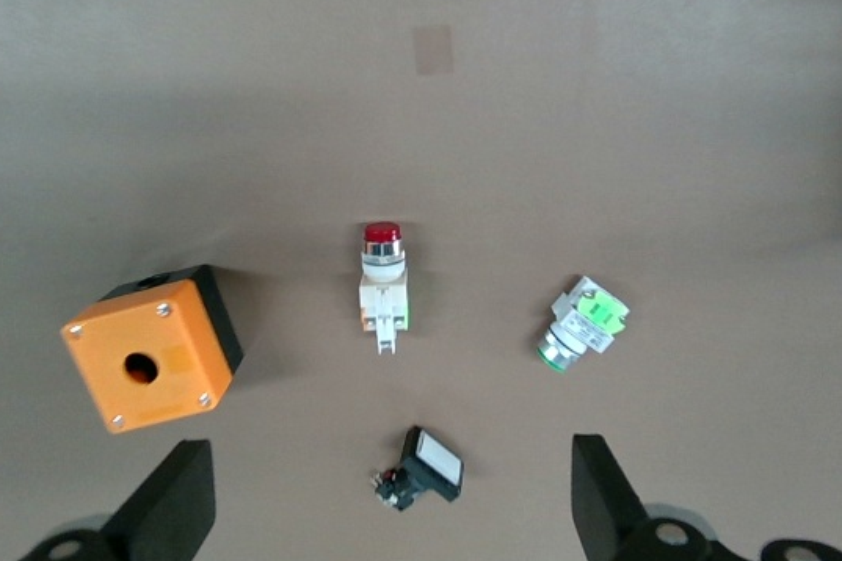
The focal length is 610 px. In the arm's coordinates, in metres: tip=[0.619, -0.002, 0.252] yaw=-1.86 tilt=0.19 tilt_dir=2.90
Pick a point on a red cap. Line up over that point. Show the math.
Red cap: at (378, 231)
Spot straight below the gripper: (414, 209)
Gap right in the image ≈ -0.023 m
Gap up in the image ≈ -0.007 m
Image right, in the arm's axes = (cos(yaw), sin(yaw)) = (cos(-1.86), sin(-1.86)) = (-0.285, -0.958)
Image up, in the arm's axes = (-sin(yaw), cos(yaw)) = (0.958, -0.285)
Move = gap right × image right + gap up × image up = -0.023 × (-0.285, -0.958) + (-0.007) × (0.958, -0.285) = (0.000, 0.024) m
Target = tip + move = (0.619, -0.002) + (0.000, 0.024) = (0.619, 0.022) m
Distance to move = √(0.000² + 0.024²) = 0.024 m
Lined up before moving (within 0.02 m)? 0.024 ≥ 0.02, so no
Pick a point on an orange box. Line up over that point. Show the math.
Orange box: at (156, 348)
Spot straight below the gripper: (414, 209)
Gap right in the image ≈ -0.157 m
Gap up in the image ≈ -0.065 m
Image right, in the arm's axes = (cos(yaw), sin(yaw)) = (cos(-1.86), sin(-1.86)) = (-0.285, -0.958)
Image up, in the arm's axes = (-sin(yaw), cos(yaw)) = (0.958, -0.285)
Move = gap right × image right + gap up × image up = -0.157 × (-0.285, -0.958) + (-0.065) × (0.958, -0.285) = (-0.018, 0.169) m
Target = tip + move = (0.619, -0.002) + (-0.018, 0.169) = (0.601, 0.167) m
Distance to move = √((-0.018)² + 0.169²) = 0.170 m
Lined up before moving (within 0.02 m)? 0.170 ≥ 0.02, so no
